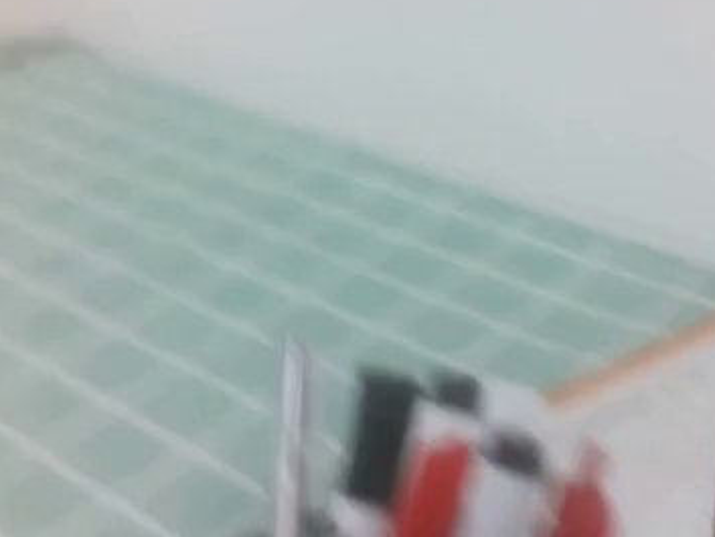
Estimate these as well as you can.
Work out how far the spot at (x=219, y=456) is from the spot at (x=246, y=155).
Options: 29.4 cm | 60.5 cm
29.4 cm
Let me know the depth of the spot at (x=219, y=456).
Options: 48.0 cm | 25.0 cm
48.0 cm
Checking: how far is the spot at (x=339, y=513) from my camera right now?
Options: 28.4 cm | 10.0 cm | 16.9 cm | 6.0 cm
28.4 cm
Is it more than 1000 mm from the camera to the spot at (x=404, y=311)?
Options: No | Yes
No
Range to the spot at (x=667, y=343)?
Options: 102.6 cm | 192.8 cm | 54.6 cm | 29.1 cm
54.6 cm
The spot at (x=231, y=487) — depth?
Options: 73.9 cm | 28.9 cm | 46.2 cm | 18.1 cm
46.2 cm
